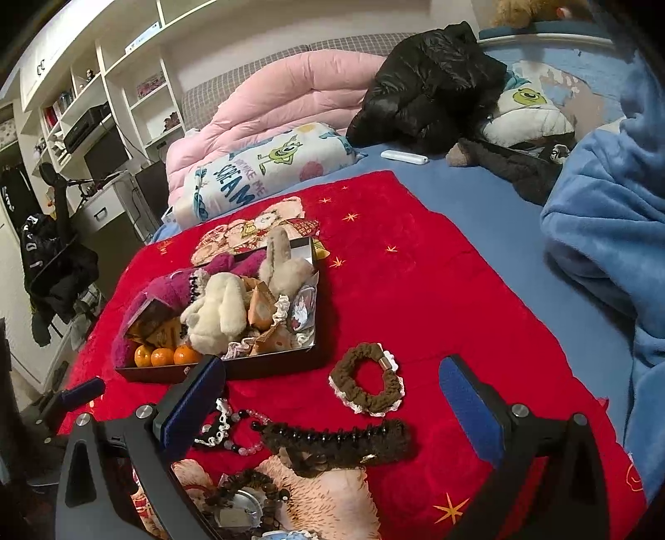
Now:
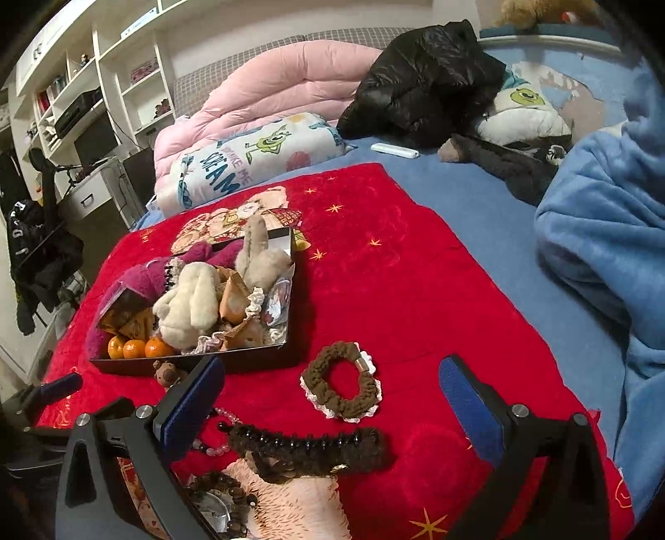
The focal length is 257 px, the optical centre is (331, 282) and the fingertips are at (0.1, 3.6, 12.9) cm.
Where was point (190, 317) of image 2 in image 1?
[219, 325]
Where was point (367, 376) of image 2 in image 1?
[390, 373]
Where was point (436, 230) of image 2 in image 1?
[448, 235]
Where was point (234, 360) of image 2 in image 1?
[264, 364]
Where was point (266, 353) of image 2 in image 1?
[294, 356]
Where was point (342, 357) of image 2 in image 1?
[367, 356]
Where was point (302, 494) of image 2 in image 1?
[333, 485]
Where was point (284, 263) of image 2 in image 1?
[307, 272]
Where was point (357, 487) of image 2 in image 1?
[385, 476]
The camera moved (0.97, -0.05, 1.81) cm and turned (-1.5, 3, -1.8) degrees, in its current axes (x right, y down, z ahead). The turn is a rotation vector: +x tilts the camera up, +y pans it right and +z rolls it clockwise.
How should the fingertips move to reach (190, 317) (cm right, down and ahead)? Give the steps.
Match in image 1: (219, 325)
Lens distortion: too large to triangulate
Depth by eye ≈ 23.1 cm
Right of the camera ≈ -14.4 cm
Down from the camera ≈ 3.7 cm
Offset = (right, down, depth) - fingertips = (-14.4, 3.7, 23.1) - (0.1, 3.6, 12.9) = (-14.5, 0.1, 10.2) cm
Between the fingers? no
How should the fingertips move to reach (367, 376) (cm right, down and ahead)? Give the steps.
Match in image 1: (390, 373)
Lens distortion: too large to triangulate
Depth by eye ≈ 20.0 cm
Right of the camera ≈ 3.0 cm
Down from the camera ≈ 7.8 cm
Offset = (right, down, depth) - fingertips = (3.0, 7.8, 20.0) - (0.1, 3.6, 12.9) = (2.9, 4.2, 7.1) cm
Between the fingers? no
